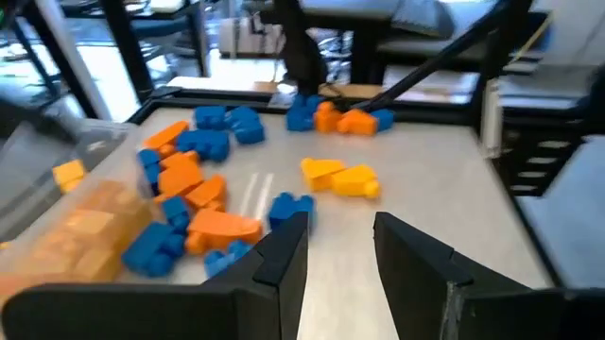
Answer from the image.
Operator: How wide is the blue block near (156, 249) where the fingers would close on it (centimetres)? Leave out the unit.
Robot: 6.3
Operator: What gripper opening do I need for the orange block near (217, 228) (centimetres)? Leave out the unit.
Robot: 5.1
